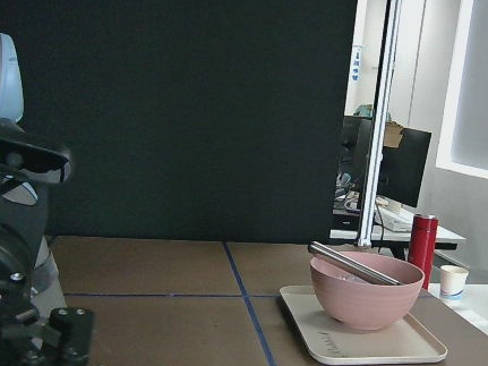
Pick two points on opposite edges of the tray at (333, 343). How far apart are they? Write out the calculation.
True size ≈ 25.2 cm
Edge pixels: (292, 318), (440, 360)
Size in the image = sqrt((440 - 292)^2 + (360 - 318)^2) = 154 px
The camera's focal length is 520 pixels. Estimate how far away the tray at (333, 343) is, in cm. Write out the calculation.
Distance from the camera = focal length * true size / size in the image = 520 * 25.2 / 154 = 85.1 cm
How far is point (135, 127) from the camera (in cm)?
125.4
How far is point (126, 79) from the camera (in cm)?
122.8
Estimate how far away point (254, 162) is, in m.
1.355
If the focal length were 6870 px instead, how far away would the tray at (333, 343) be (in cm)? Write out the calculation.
Distance from the camera = focal length * true size / size in the image = 6870 * 25.2 / 154 = 1124.2 cm
